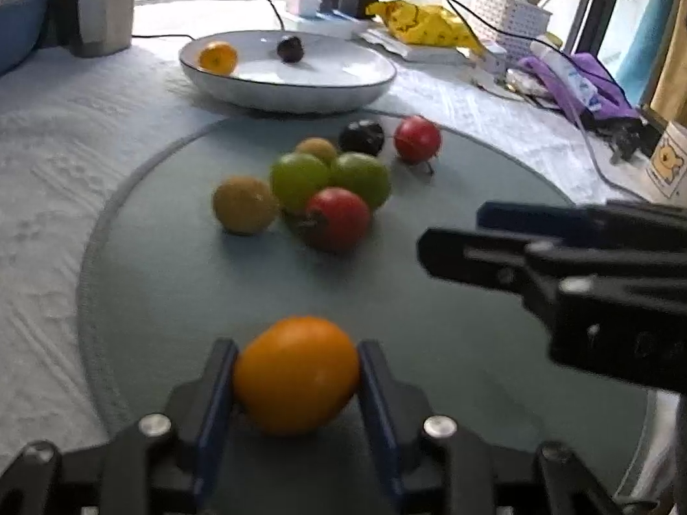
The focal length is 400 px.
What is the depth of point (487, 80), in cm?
42.4
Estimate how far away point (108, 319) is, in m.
0.139
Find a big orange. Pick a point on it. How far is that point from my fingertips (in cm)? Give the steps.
Where the fingertips would meet: pixel (292, 356), depth ~ 13.1 cm
Big orange: pixel (297, 373), depth ~ 9.9 cm
Forward = object depth - fingertip depth = 9.9 - 13.1 = -3.2 cm
Right of the fingertips ~ 0.1 cm
Down from the fingertips ~ -0.4 cm
Straight-line distance = sqrt(forward**2 + right**2 + down**2) = sqrt((-3.2)**2 + 0.1**2 + (-0.4)**2) = 3.2 cm
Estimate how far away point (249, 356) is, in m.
0.106
